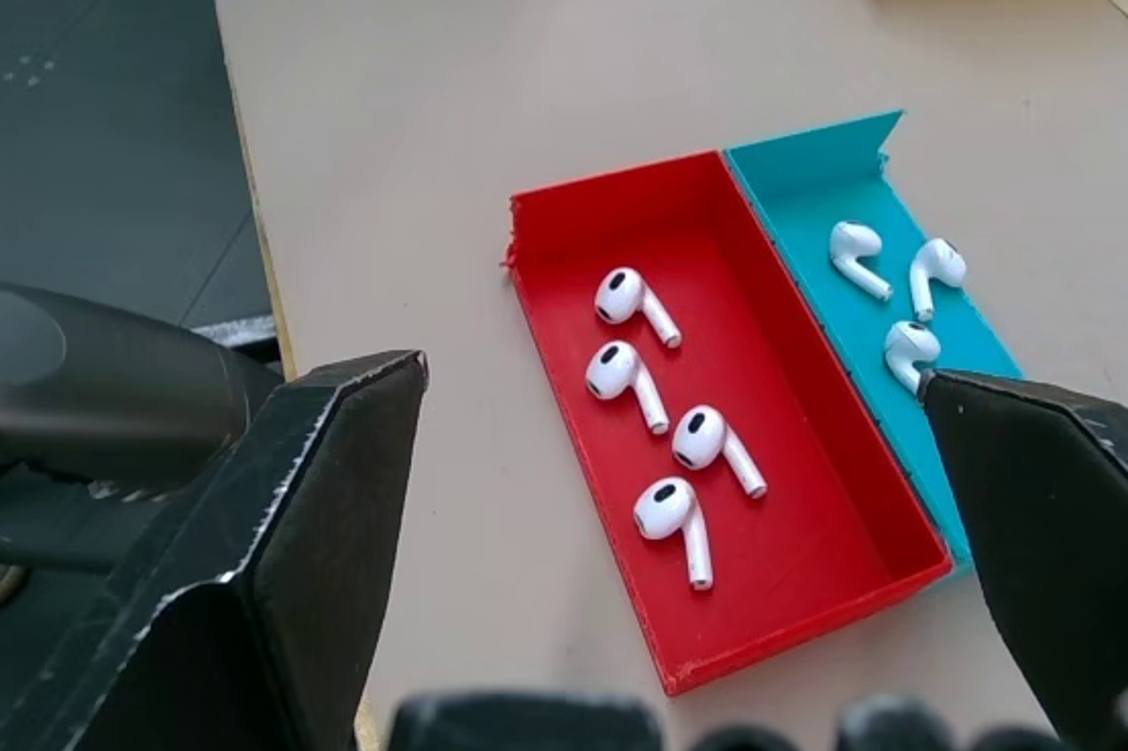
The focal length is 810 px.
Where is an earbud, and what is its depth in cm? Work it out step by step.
Position in the image: (701, 438)
Endpoints: (681, 419), (759, 497)
Apparent size = sqrt((759 - 681)^2 + (497 - 419)^2) = 110 px
Physical size: about 3.1 cm
Distance = focal length * physical size / apparent size = 810 * 3.1 / 110 = 22.8 cm
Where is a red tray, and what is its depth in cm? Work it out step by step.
Position in the image: (837, 544)
Endpoints: (576, 452), (833, 356)
Apparent size = sqrt((833 - 576)^2 + (452 - 356)^2) = 274 px
Physical size: about 7.8 cm
Distance = focal length * physical size / apparent size = 810 * 7.8 / 274 = 23.1 cm
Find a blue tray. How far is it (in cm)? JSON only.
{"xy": [819, 178], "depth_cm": 29.4}
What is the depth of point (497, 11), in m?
0.345
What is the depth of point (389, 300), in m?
0.262
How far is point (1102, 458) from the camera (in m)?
0.069
